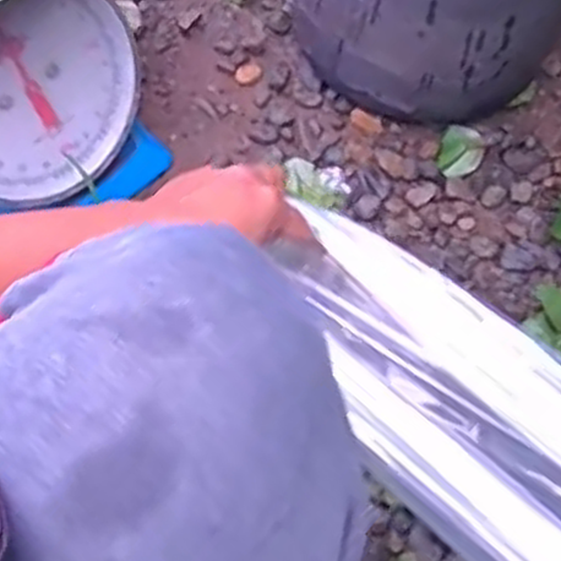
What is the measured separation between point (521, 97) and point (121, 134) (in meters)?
0.401

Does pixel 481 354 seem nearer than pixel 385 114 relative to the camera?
Yes

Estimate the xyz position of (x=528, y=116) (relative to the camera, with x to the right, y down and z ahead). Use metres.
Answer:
(0.247, -0.166, 0.886)

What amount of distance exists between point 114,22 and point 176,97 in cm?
13.3

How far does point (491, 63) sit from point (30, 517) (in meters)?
0.632

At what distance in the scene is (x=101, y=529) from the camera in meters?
0.267

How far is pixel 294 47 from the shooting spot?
90.1 centimetres

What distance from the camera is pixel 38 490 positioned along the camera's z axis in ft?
0.875

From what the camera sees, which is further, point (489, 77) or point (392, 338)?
point (489, 77)

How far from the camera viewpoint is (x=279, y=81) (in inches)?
34.91

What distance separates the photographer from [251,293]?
285mm

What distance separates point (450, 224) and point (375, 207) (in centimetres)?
7.3

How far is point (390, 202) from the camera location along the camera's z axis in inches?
32.97

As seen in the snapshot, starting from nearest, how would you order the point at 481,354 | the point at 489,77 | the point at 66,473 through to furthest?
the point at 66,473, the point at 481,354, the point at 489,77

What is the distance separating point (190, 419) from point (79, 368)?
38 millimetres

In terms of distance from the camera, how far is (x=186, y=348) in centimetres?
26.8

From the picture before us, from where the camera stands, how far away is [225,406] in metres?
0.270

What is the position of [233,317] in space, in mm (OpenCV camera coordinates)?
(-15, 11, 276)

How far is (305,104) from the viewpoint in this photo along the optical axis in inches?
34.49

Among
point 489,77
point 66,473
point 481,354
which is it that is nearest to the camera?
point 66,473

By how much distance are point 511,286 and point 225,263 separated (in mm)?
566

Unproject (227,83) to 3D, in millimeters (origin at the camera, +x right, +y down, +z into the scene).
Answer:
(-55, -204, 883)
